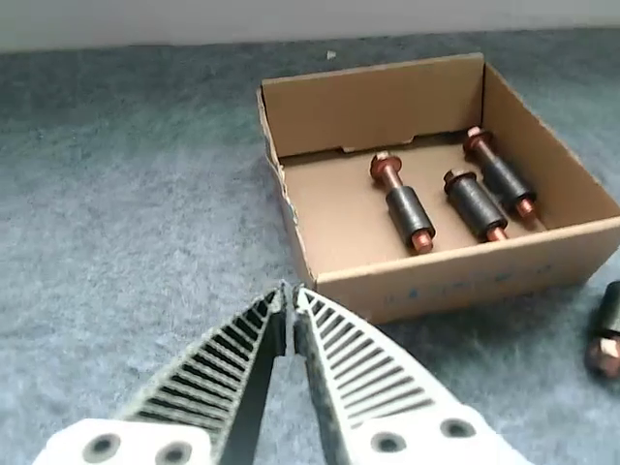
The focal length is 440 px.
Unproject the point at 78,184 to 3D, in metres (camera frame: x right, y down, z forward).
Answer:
(-0.152, -0.031, 0.291)

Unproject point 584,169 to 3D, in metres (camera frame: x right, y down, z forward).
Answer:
(0.141, -0.032, 0.224)

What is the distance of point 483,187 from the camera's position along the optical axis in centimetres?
28.0

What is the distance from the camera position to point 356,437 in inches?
3.00

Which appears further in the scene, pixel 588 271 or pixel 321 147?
pixel 321 147

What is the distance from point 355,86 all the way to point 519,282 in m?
0.152

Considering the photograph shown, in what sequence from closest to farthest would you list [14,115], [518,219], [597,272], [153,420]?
[153,420] < [597,272] < [518,219] < [14,115]

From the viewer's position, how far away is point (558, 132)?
1.046 feet

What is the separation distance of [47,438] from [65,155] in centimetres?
19.7

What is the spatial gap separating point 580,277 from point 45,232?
304 millimetres

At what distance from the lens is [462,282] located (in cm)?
20.3

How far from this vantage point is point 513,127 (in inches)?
10.75

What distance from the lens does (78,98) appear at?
14.02 inches

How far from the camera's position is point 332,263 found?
0.243 m

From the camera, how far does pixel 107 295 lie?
0.234 m

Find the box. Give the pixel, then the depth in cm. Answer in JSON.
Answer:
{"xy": [455, 276], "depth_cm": 19.7}

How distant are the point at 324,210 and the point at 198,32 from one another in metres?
0.245

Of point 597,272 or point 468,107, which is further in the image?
point 468,107
